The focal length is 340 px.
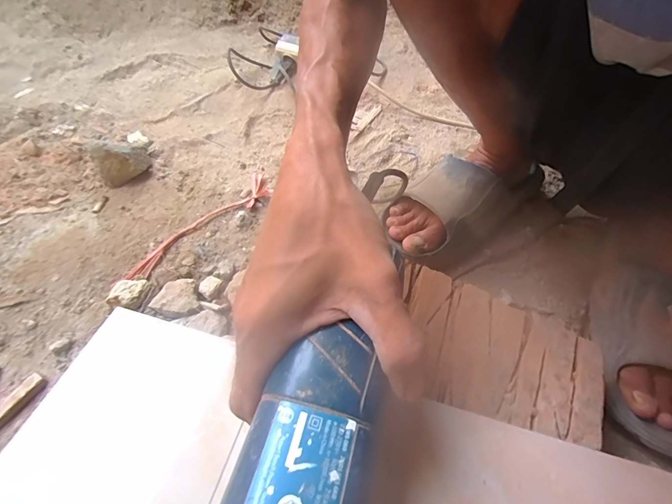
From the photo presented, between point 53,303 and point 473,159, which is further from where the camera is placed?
point 473,159

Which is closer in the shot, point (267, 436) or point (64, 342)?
point (267, 436)

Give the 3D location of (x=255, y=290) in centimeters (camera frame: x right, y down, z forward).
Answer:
(-4.1, 1.9, 17.2)

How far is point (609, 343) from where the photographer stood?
1.136 feet

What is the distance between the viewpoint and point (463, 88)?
319 millimetres

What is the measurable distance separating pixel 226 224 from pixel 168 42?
0.57 metres

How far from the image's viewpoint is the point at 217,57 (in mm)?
760

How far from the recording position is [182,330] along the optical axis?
0.26 m

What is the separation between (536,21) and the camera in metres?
0.24

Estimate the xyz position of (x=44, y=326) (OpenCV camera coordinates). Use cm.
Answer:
(-31.5, 8.1, 37.1)

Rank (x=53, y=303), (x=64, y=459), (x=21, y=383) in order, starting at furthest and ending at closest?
(x=53, y=303)
(x=21, y=383)
(x=64, y=459)

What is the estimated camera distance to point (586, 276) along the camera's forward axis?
430 mm

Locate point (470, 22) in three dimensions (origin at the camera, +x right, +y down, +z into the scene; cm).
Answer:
(9.4, -16.1, 24.1)

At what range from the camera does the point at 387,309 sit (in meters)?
0.16

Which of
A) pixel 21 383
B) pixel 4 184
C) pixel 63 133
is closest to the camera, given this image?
pixel 21 383

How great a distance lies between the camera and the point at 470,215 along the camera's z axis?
0.43 meters

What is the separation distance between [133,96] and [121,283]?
48.0 cm

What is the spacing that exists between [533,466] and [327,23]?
0.35 metres

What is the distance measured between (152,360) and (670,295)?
470mm

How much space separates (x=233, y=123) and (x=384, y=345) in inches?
23.45

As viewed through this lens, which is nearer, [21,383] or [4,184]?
[21,383]

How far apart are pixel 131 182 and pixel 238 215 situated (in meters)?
0.19

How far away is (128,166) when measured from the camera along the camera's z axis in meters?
0.51
